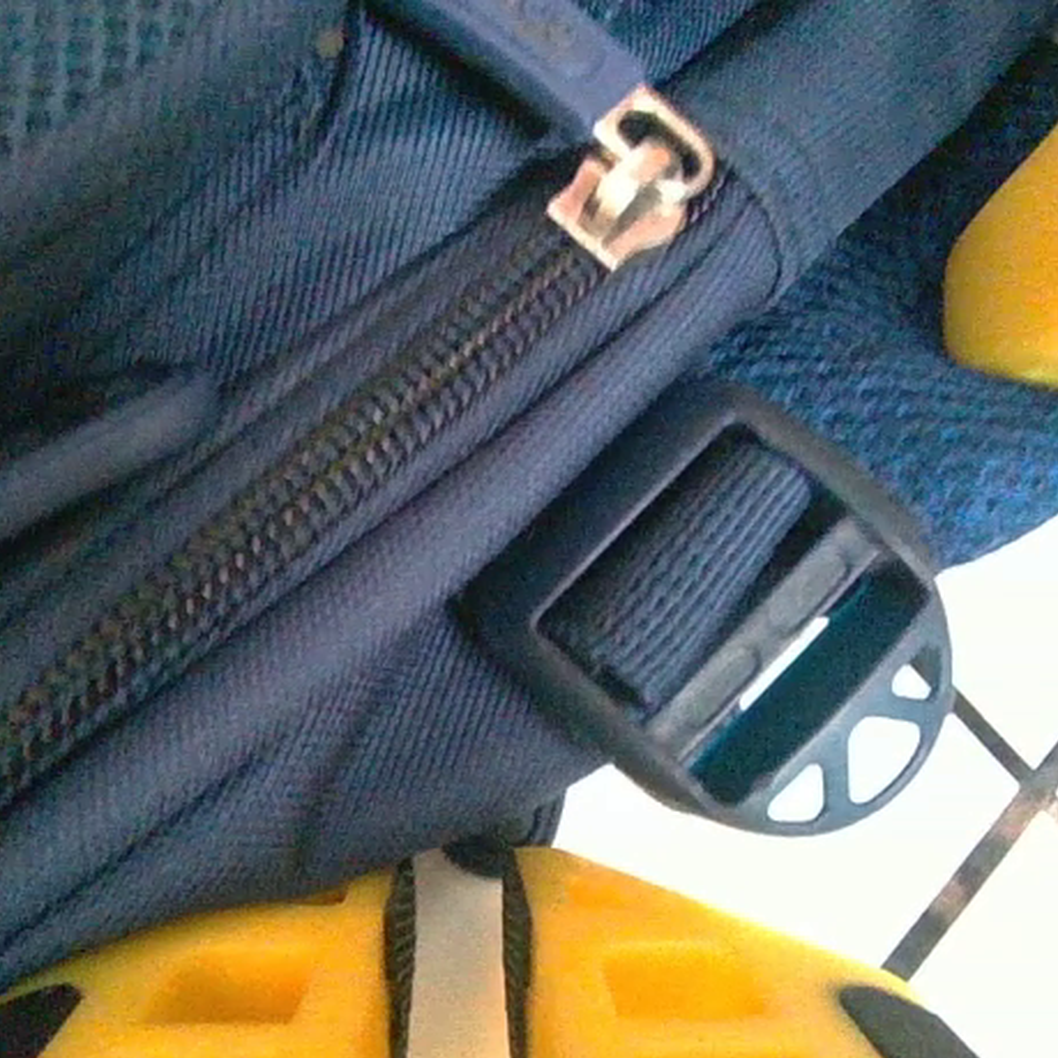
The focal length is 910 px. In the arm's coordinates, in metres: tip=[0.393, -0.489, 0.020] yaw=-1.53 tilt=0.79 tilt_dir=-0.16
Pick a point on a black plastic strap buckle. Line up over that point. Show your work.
Black plastic strap buckle: at (738, 648)
Where the gripper would land: (449, 888)
Error right in the image ≈ 0.017 m
Error up in the image ≈ 0.019 m
Image right, in the arm's axes = (cos(yaw), sin(yaw)) = (cos(-1.53), sin(-1.53)) = (0.041, -0.999)
Image up, in the arm's axes = (-sin(yaw), cos(yaw)) = (0.999, 0.041)
Move = error right × image right + error up × image up = 0.017 × (0.041, -0.999) + 0.019 × (0.999, 0.041) = (0.020, -0.016) m
New position = tip + move = (0.393, -0.489) + (0.020, -0.016) = (0.413, -0.505) m
Length of the move = √(0.020² + (-0.016)²) = 0.026 m
Lined up already (within 0.02 m)? 0.026 ≥ 0.02, so no
